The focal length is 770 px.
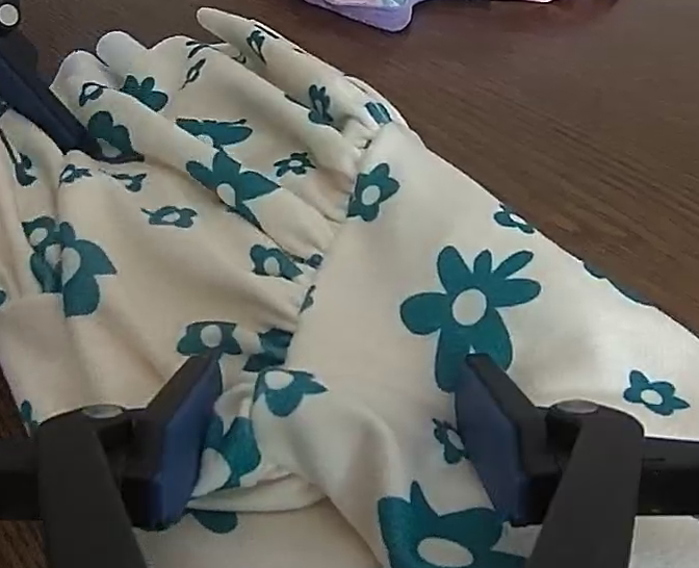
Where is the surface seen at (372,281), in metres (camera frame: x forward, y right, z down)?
(0.182, 0.005, -0.001)

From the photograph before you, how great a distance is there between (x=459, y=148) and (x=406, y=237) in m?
0.085

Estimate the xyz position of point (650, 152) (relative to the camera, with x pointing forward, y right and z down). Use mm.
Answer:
(257, 107, -45)

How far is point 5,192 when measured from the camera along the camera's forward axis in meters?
0.181

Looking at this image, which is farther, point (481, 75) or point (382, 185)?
point (481, 75)

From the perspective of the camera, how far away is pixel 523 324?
168mm

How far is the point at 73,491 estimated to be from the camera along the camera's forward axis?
0.256 ft

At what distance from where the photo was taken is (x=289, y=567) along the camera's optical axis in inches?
4.91

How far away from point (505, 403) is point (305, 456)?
0.039 metres

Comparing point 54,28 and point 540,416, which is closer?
point 540,416

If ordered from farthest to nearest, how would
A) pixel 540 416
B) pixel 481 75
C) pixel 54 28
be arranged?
pixel 54 28 > pixel 481 75 > pixel 540 416

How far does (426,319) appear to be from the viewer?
17.4 cm

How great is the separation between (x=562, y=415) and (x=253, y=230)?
0.111 m

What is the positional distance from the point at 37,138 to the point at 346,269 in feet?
0.316

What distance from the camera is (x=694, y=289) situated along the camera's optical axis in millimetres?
203

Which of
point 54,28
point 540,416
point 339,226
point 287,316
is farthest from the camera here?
point 54,28

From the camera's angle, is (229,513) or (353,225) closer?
(229,513)

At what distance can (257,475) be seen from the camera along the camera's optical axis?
135mm

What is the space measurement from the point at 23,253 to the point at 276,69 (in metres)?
0.100

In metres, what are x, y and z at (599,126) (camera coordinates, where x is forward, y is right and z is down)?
(0.270, 0.092, -0.056)

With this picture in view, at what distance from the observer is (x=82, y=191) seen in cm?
18.9

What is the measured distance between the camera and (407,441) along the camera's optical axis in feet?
0.468

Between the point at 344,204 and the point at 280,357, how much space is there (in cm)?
5.0
